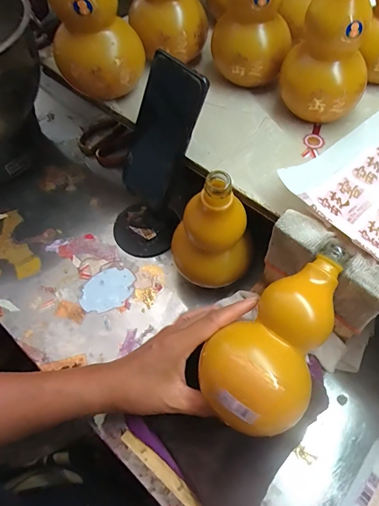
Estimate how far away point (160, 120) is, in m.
0.403
